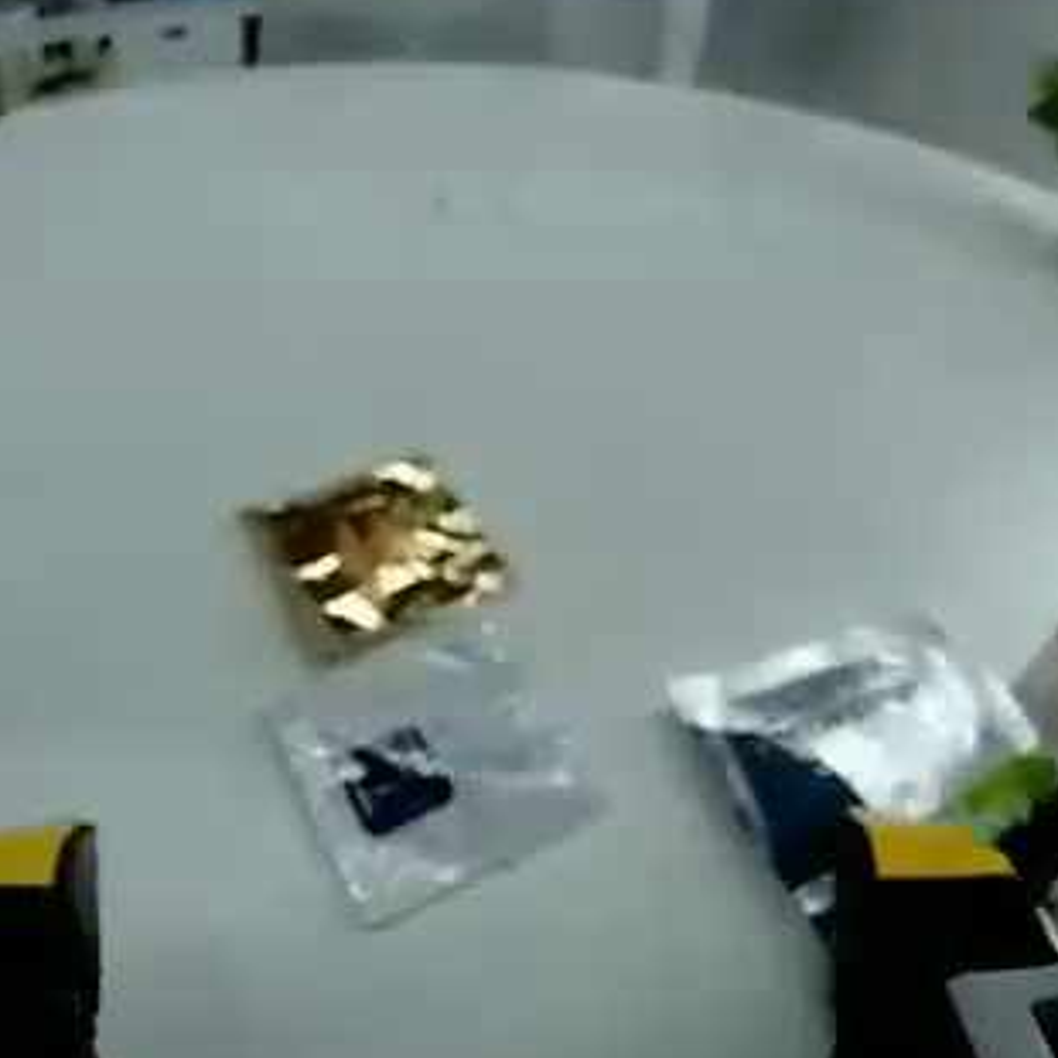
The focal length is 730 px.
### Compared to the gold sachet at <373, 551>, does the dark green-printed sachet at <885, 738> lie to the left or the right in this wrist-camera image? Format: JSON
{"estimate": "right"}

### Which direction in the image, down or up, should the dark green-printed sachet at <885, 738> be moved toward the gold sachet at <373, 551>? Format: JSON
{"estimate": "up"}

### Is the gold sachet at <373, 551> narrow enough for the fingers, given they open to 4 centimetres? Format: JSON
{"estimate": false}

